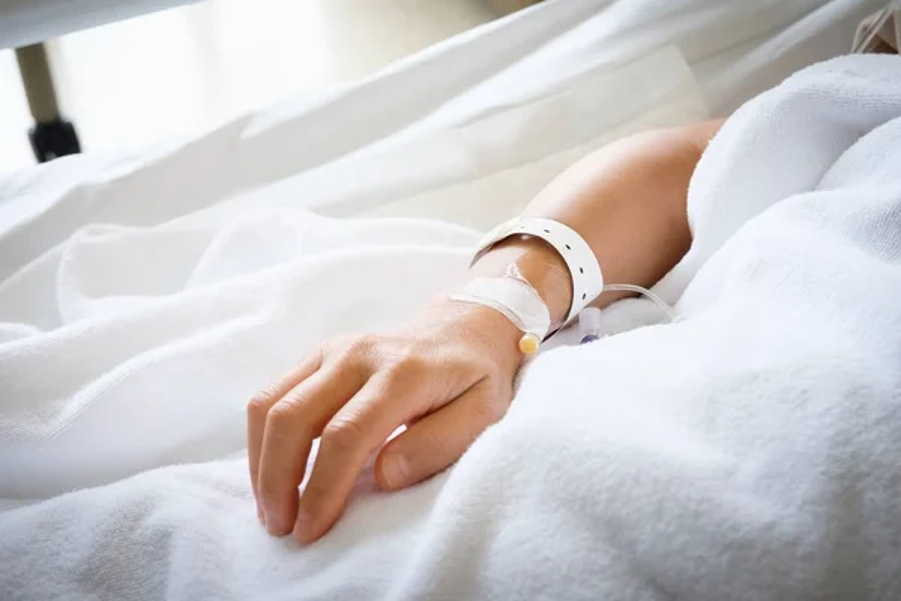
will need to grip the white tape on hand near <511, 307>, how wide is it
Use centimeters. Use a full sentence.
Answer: To grasp the white tape on hand near <511, 307>, the gripper must open about 2.3 cm.
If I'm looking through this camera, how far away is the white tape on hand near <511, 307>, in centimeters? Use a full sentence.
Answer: The white tape on hand near <511, 307> sits 70.1 cm from the camera.
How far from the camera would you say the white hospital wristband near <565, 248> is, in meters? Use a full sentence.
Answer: The white hospital wristband near <565, 248> has a depth from the camera of 0.742 m.
